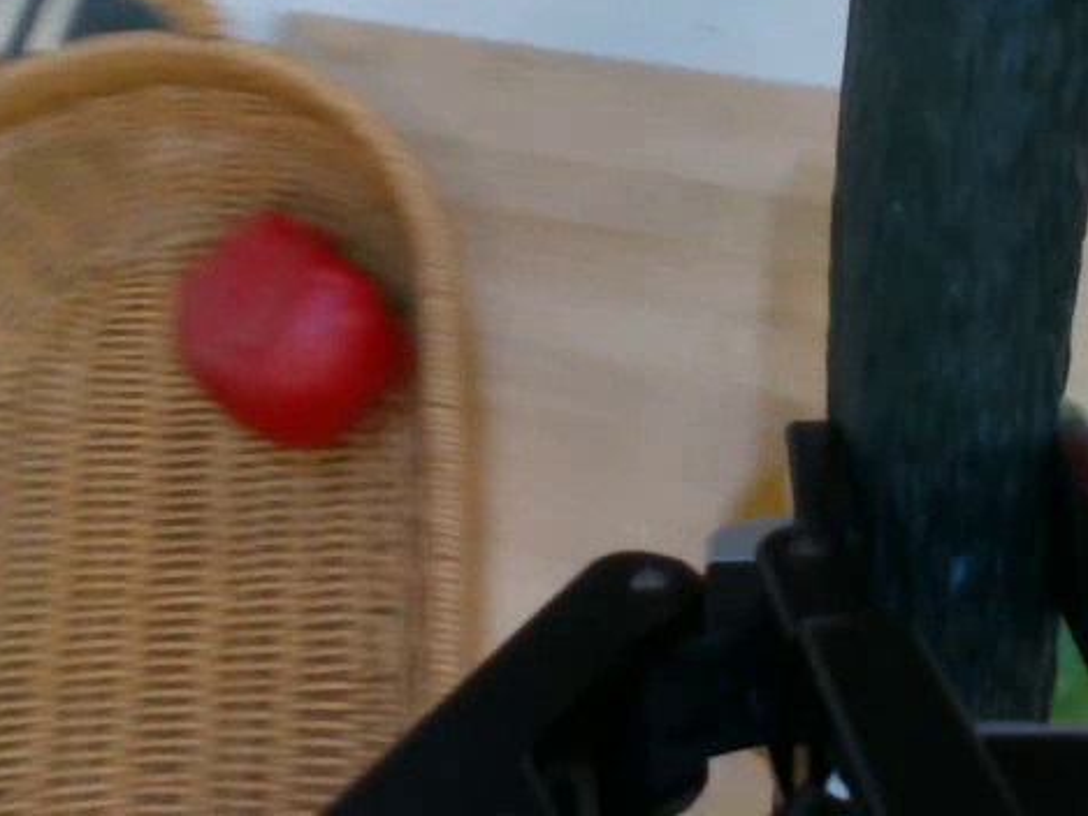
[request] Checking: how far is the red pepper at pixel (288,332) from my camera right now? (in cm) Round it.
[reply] approx. 44 cm
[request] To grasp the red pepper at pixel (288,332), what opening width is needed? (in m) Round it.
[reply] approx. 0.08 m
